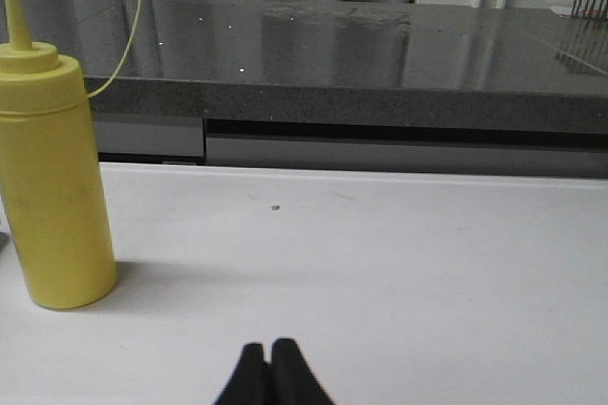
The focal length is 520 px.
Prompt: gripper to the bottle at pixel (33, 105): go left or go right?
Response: Left

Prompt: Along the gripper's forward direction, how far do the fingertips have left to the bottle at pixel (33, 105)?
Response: About 19.5 centimetres

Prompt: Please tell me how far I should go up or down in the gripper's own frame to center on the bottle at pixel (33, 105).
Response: Up 3.9 centimetres

